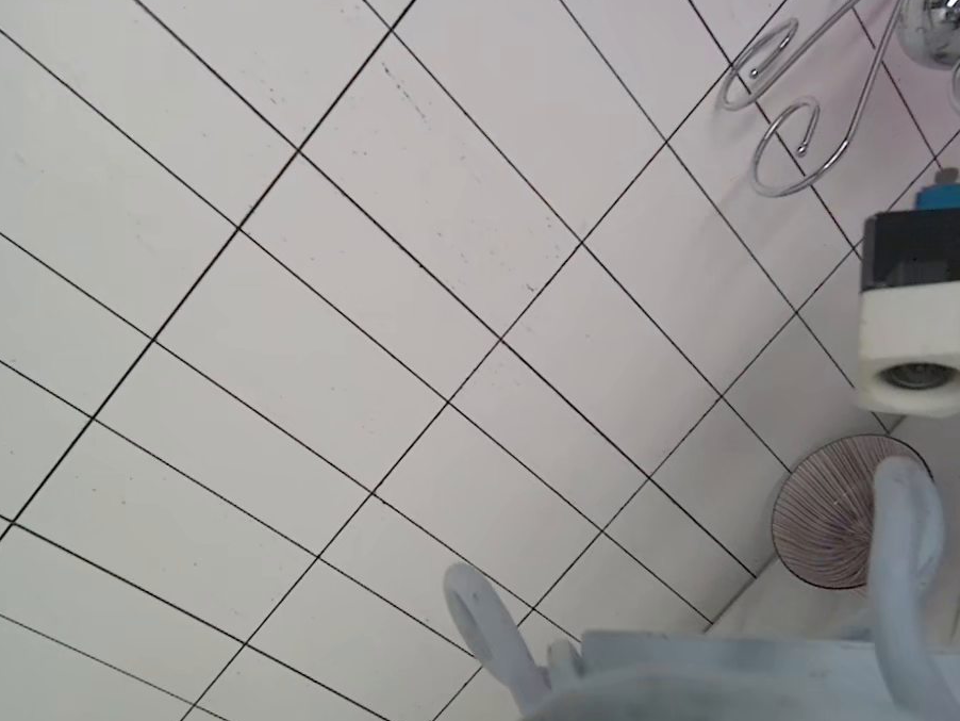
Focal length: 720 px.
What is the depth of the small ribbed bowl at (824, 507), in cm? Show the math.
Real size ≈ 10.8 cm
Edge pixels: (800, 578), (875, 435)
Size in pixels = sqrt((875 - 800)^2 + (578 - 435)^2) = 161 px
Distance = focal length * real size / size in pixels = 720 * 10.8 / 161 = 48.3 cm
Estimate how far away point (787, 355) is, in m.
0.52
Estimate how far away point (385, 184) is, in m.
0.40
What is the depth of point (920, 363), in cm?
19.8
